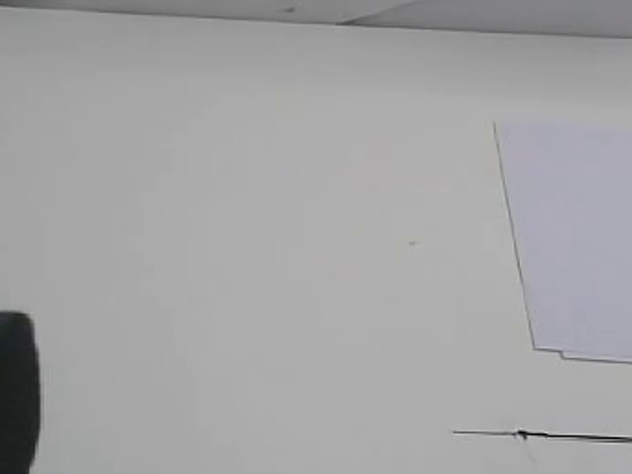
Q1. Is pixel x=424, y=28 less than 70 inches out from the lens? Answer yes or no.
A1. Yes

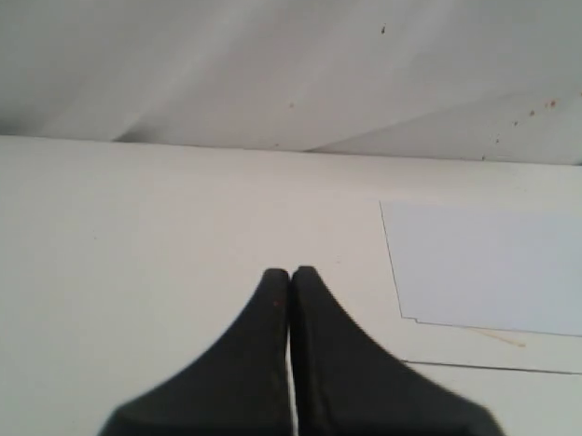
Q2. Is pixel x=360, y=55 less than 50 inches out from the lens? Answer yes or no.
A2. Yes

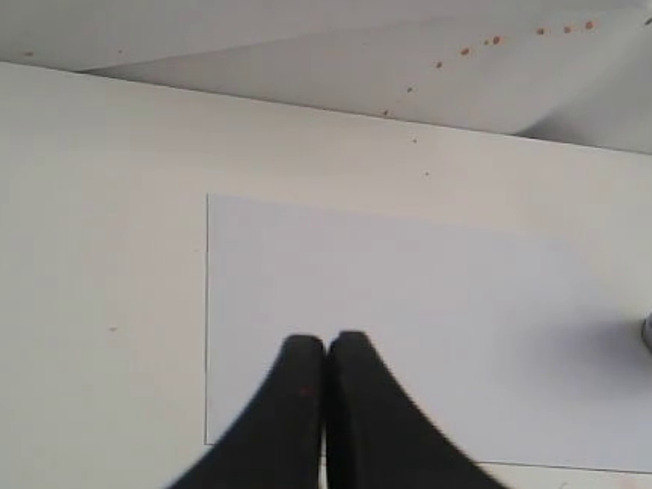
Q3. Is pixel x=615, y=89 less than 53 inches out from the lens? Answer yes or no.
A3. Yes

